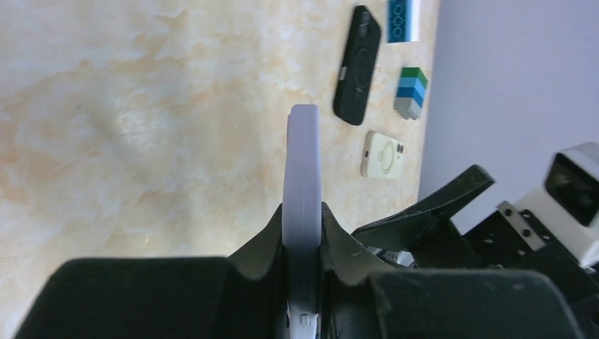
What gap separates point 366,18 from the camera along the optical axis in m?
0.406

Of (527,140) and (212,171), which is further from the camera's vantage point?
(527,140)

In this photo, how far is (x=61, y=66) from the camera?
0.171m

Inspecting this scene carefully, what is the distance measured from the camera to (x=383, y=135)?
521 millimetres

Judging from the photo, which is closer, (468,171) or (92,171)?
(92,171)

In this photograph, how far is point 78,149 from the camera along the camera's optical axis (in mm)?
184

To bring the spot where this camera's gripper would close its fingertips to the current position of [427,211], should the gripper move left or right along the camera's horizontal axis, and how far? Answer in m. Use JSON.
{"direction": "right", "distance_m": 0.099}

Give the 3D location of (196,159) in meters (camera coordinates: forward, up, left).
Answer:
(0.251, 0.008, 0.089)

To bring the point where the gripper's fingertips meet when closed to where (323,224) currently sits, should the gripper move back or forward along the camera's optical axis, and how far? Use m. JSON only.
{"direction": "back", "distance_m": 0.037}

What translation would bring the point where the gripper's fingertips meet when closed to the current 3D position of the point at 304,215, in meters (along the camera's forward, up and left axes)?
(-0.050, 0.005, 0.000)

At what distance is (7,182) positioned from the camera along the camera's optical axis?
16.2 centimetres

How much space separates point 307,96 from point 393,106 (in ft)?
0.852

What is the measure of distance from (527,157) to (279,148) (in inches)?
24.73

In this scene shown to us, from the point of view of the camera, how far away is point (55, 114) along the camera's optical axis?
0.173m

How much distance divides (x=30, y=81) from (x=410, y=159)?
65.1 centimetres

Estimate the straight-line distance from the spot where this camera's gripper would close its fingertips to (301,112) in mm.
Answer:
47

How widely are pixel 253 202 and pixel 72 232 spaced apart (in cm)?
15.6

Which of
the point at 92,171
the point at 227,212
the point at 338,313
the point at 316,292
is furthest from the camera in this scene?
the point at 227,212

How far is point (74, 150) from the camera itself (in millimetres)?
183

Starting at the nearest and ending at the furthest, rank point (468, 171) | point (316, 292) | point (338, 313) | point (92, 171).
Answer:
point (338, 313)
point (316, 292)
point (92, 171)
point (468, 171)

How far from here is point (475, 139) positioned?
28.78 inches

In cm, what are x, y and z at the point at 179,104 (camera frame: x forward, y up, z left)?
(23.1, 5.0, 9.5)

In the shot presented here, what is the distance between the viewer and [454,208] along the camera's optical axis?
249 mm

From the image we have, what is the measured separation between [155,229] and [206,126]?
0.297 ft

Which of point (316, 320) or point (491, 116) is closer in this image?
point (316, 320)

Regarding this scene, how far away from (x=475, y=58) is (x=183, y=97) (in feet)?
2.331

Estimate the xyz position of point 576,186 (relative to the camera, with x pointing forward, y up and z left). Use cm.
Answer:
(19.8, -1.1, -17.8)
